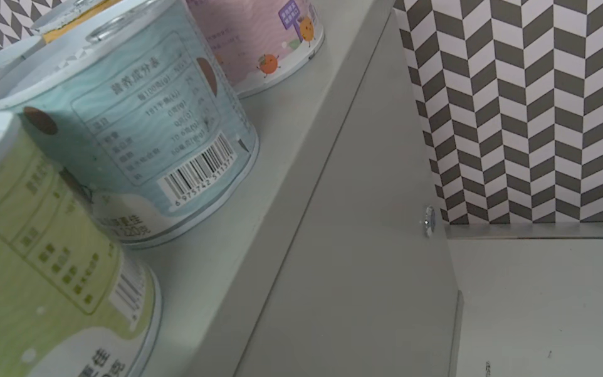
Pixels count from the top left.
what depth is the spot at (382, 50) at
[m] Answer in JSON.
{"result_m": 0.239}
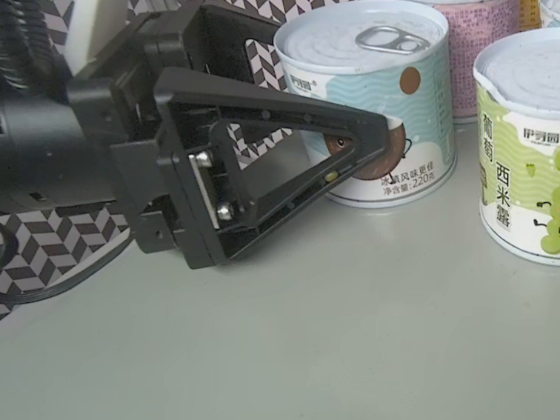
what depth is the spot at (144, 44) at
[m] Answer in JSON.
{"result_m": 0.224}
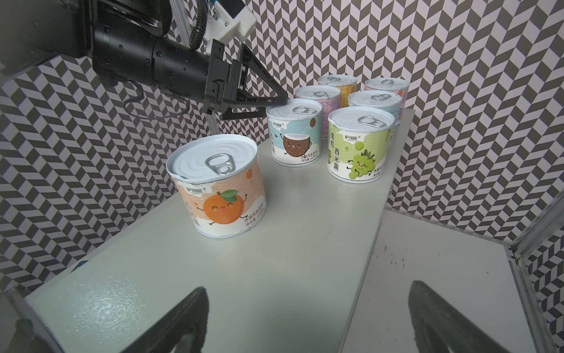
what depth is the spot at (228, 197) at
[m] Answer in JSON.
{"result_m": 0.162}
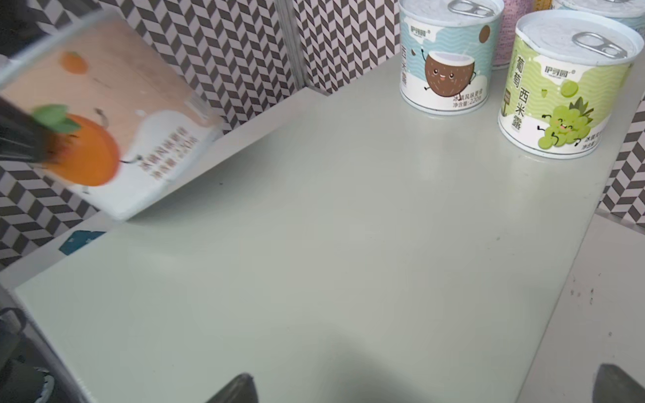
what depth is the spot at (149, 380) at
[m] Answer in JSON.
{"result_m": 0.146}
